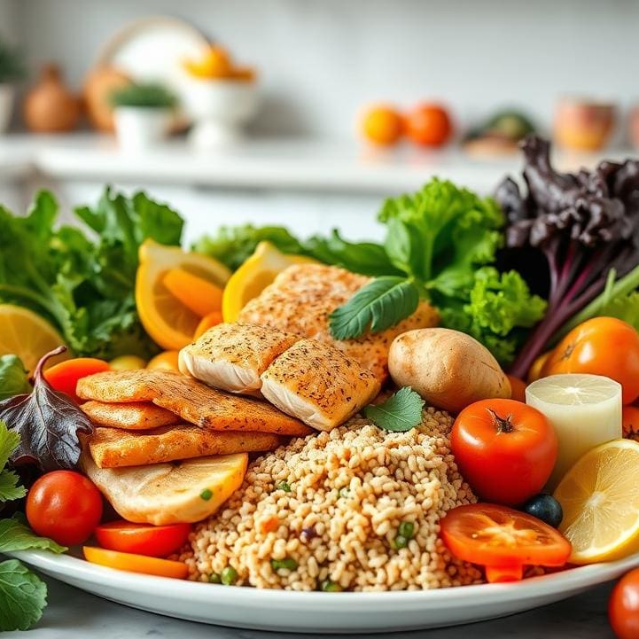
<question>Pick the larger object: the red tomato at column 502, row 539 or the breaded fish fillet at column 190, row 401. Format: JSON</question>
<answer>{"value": "breaded fish fillet"}</answer>
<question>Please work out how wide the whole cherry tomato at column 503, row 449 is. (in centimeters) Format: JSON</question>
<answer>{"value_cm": 5.0}</answer>
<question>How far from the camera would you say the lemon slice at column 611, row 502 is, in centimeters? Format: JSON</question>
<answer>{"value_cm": 81.7}</answer>
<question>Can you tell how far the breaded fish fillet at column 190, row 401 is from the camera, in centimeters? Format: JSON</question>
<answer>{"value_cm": 84.1}</answer>
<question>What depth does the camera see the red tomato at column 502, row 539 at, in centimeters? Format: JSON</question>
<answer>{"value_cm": 77.5}</answer>
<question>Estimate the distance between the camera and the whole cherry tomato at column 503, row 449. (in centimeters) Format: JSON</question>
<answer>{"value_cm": 81.5}</answer>
